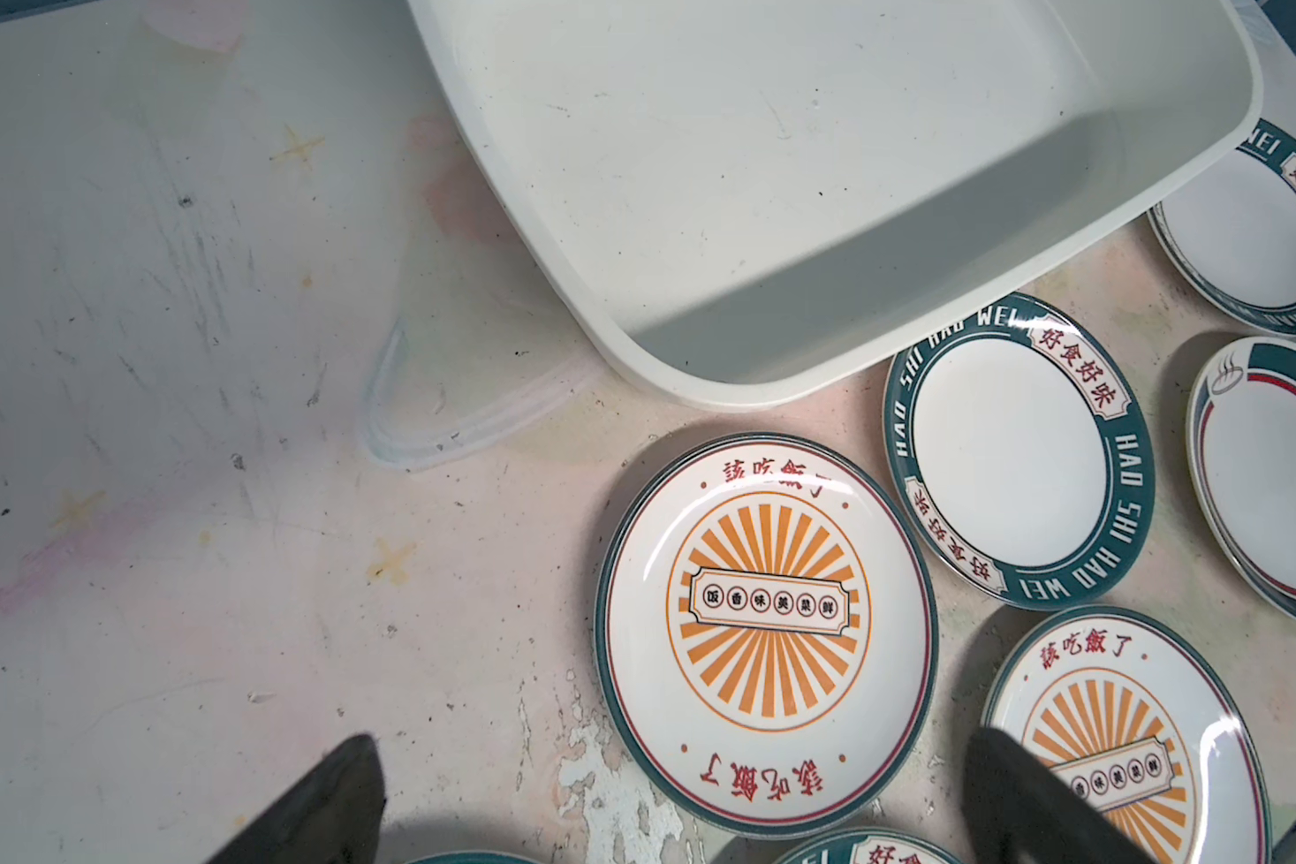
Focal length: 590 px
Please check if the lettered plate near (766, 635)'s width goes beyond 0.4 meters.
no

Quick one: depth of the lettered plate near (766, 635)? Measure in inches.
12.1 inches

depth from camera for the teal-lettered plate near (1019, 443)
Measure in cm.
36.8 centimeters

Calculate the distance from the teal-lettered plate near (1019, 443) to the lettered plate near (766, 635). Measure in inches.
7.8 inches

